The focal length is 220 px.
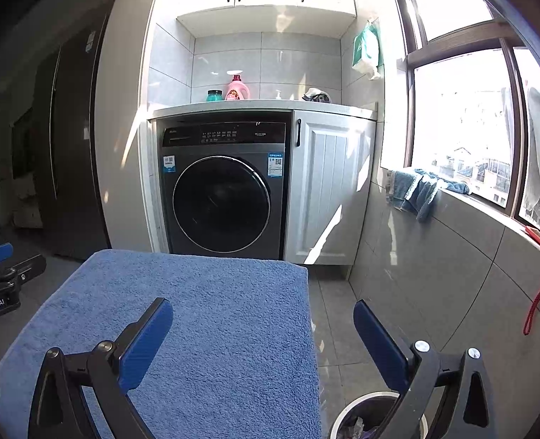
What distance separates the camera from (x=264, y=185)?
960 mm

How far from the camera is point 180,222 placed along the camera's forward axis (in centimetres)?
103.8

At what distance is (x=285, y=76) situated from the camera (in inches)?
52.55

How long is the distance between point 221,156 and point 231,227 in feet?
1.112

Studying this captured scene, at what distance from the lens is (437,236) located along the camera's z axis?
0.495 m

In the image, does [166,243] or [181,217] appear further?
[166,243]

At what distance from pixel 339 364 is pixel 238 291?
1.991 feet

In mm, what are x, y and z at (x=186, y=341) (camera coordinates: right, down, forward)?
(-129, 187, 282)

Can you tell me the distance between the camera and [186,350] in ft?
0.873

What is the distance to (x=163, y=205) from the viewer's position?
1.042m

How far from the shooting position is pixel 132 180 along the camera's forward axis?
90.7 centimetres

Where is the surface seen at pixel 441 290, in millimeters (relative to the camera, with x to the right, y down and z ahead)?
(484, 185, 449)

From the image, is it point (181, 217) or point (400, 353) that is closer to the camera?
point (400, 353)

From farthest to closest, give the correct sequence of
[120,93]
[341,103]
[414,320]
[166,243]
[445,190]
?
[341,103], [166,243], [120,93], [414,320], [445,190]

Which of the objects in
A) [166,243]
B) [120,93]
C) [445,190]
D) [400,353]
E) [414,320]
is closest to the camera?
[400,353]

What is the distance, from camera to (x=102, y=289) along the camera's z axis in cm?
36.3

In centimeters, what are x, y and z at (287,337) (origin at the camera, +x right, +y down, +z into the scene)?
(2.8, 18.2, 30.4)

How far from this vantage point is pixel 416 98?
2.388ft

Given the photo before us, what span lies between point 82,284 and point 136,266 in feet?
0.522

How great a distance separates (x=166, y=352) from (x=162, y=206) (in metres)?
0.930

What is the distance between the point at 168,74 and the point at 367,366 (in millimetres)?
1780

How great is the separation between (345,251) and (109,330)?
110.9cm
